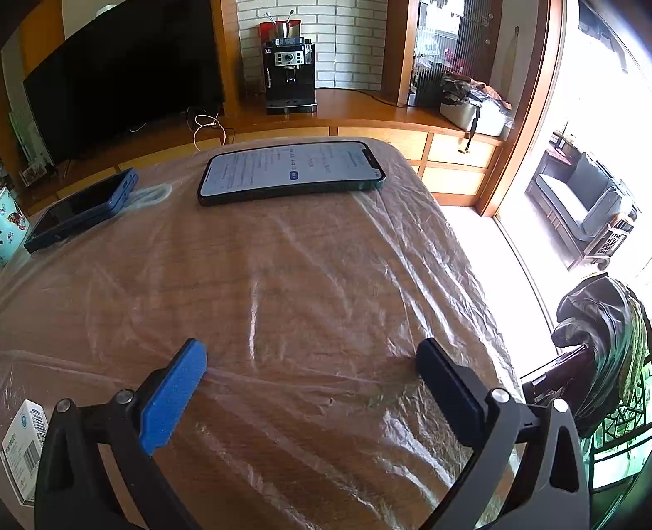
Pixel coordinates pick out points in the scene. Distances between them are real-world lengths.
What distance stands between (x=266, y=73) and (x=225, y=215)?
1.039 m

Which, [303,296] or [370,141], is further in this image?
[370,141]

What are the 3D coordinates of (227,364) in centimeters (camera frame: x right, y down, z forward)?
(-4.5, 4.6, 10.5)

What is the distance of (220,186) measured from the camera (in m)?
0.173

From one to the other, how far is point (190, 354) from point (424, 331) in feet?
0.359

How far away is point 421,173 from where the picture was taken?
121.5 cm

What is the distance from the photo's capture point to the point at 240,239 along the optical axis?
0.151 meters

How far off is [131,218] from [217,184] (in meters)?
0.081

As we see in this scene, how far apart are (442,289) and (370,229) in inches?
2.29

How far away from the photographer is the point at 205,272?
13.5cm

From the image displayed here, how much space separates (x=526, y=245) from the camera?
119.6 cm

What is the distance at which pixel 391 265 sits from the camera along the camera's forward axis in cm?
14.3

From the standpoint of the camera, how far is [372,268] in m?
0.141

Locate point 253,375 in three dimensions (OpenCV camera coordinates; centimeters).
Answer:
(-3.2, 4.9, 10.3)

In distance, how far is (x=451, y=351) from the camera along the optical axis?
0.112m

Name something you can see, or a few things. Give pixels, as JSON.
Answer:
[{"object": "clear plastic film", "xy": [326, 284]}]

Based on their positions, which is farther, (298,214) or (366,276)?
(298,214)

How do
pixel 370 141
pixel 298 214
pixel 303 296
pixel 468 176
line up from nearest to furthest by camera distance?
pixel 303 296 < pixel 298 214 < pixel 370 141 < pixel 468 176
